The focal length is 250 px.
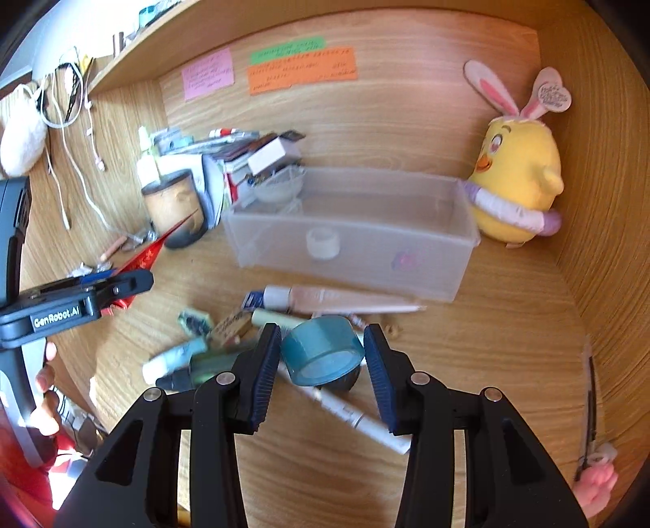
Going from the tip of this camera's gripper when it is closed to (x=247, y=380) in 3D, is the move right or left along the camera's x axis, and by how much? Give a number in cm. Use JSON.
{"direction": "left", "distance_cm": 2.5}

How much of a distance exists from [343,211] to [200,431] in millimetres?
359

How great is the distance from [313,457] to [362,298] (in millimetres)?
139

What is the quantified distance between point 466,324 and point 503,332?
4.1cm

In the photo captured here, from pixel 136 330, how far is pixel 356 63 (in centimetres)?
49.3

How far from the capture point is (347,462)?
4.95 inches

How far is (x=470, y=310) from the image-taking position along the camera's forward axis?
208 millimetres

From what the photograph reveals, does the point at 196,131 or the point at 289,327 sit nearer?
the point at 289,327

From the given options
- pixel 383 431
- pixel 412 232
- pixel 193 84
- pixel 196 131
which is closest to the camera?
pixel 383 431

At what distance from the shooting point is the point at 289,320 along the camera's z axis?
0.692ft

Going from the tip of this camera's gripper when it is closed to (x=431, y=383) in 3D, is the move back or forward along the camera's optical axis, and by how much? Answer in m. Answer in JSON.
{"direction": "back", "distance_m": 0.060}

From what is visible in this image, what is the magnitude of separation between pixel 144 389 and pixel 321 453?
17.1 cm

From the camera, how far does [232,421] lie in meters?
0.060

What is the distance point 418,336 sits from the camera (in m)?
0.198

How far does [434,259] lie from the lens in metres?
0.197

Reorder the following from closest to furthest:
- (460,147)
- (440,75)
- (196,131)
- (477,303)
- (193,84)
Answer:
(477,303) → (440,75) → (460,147) → (193,84) → (196,131)

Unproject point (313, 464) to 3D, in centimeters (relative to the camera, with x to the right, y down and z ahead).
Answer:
(-0.5, 12.6, 12.7)

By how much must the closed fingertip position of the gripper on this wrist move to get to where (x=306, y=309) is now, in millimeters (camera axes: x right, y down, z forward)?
(-13, -2, 89)

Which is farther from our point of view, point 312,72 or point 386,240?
point 312,72

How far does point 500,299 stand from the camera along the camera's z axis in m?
0.211

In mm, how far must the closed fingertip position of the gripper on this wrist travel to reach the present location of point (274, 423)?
84

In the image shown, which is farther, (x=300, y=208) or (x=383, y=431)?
(x=300, y=208)

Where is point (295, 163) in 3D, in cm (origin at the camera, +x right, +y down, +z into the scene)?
(-4.4, -19.2, 42.6)

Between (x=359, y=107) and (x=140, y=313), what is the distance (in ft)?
1.468

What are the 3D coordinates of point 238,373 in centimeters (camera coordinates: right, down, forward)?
(-2.8, 3.5, 7.7)

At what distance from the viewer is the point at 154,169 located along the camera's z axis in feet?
1.143

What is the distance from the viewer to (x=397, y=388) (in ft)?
0.227
